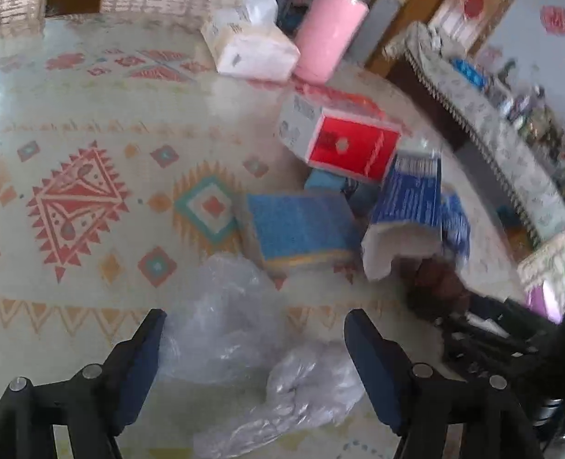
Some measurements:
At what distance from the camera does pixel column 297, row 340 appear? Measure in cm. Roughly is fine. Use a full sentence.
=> The camera is separated from pixel column 297, row 340 by 16 cm.
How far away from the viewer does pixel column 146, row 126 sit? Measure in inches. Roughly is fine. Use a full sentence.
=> The estimated depth of pixel column 146, row 126 from the camera is 8 in.
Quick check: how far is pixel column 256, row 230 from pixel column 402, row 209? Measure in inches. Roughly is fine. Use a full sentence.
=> As the crow flies, pixel column 256, row 230 to pixel column 402, row 209 is 4 in.
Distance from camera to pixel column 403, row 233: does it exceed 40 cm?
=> no
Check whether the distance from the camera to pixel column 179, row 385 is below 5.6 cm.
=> no
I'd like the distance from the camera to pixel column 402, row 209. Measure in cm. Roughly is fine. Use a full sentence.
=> From the viewpoint of this photo, pixel column 402, row 209 is 18 cm away.
